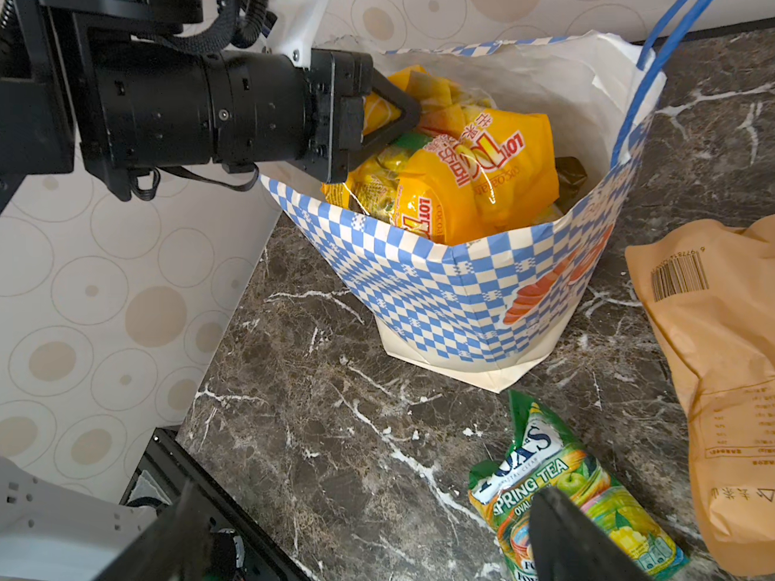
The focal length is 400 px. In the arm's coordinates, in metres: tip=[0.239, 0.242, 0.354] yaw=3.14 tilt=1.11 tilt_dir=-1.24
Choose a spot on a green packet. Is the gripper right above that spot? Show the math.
Green packet: pixel (546, 459)
Going straight down, the gripper lands at: (589, 528)
Error right in the picture ~ -0.009 m
Error up in the picture ~ 0.045 m
Picture right, in the arm's axes = (cos(yaw), sin(yaw)) = (cos(3.14), sin(3.14)) = (-1.000, 0.002)
Picture up, in the arm's axes = (-sin(yaw), cos(yaw)) = (-0.002, -1.000)
Move = error right * picture right + error up * picture up = -0.009 * (-1.000, 0.002) + 0.045 * (-0.002, -1.000) = (0.009, -0.045) m
Goal = tip + move = (0.239, 0.242) + (0.009, -0.045) = (0.248, 0.197) m
Length of the move = sqrt(0.009**2 + (-0.045)**2) = 0.046 m
Lined up (within 0.02 m)? 0.046 >= 0.02, so no
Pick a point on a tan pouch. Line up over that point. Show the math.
Tan pouch: pixel (774, 304)
Going straight down, the gripper lands at: (589, 528)
Error right in the picture ~ 0.171 m
Error up in the picture ~ 0.133 m
Picture right, in the arm's axes = (cos(yaw), sin(yaw)) = (cos(3.14), sin(3.14)) = (-1.000, 0.002)
Picture up, in the arm's axes = (-sin(yaw), cos(yaw)) = (-0.002, -1.000)
Move = error right * picture right + error up * picture up = 0.171 * (-1.000, 0.002) + 0.133 * (-0.002, -1.000) = (-0.171, -0.133) m
Goal = tip + move = (0.239, 0.242) + (-0.171, -0.133) = (0.068, 0.109) m
Length of the move = sqrt((-0.171)**2 + (-0.133)**2) = 0.217 m
Lined up already (within 0.02 m)? 0.217 >= 0.02, so no
